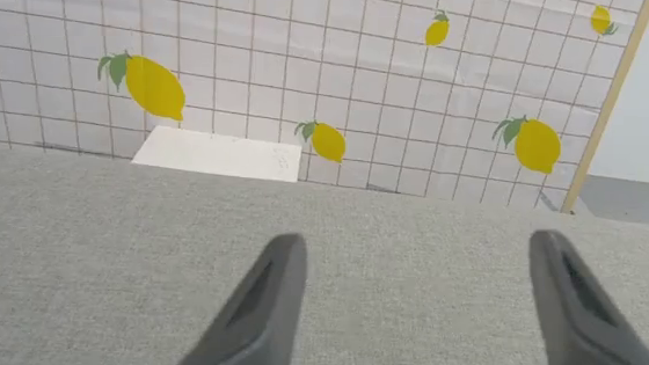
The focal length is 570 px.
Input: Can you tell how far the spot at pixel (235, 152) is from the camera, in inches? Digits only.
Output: 33.2
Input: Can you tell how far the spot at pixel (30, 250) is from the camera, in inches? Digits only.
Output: 11.2
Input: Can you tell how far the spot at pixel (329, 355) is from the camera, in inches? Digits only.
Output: 9.4
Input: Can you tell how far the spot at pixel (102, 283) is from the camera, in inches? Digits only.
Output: 10.5
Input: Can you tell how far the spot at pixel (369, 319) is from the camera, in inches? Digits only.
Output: 10.3
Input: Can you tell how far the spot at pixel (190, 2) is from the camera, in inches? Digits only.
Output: 31.1
